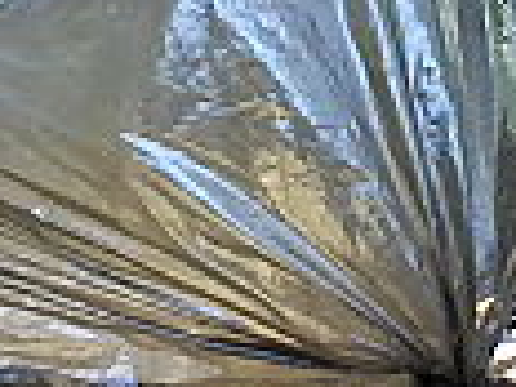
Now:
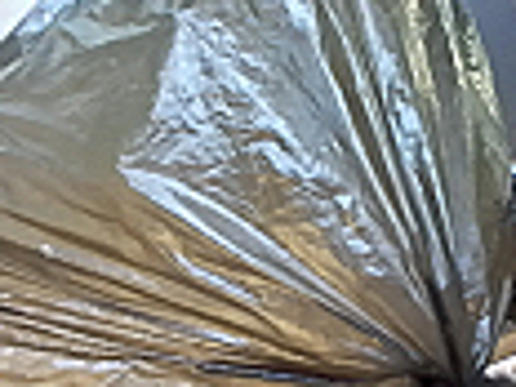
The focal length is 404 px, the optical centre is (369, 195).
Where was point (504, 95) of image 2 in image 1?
out of view
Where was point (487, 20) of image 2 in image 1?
out of view
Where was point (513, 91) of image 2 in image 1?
out of view
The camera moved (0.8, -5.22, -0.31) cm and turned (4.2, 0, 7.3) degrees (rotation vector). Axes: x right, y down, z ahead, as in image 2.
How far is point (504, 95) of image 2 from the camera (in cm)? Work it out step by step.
Match in image 1: out of view, so can't triangulate
Depth: about 52.9 cm
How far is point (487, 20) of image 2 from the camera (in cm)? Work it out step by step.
Match in image 1: out of view, so can't triangulate
Depth: about 53.7 cm
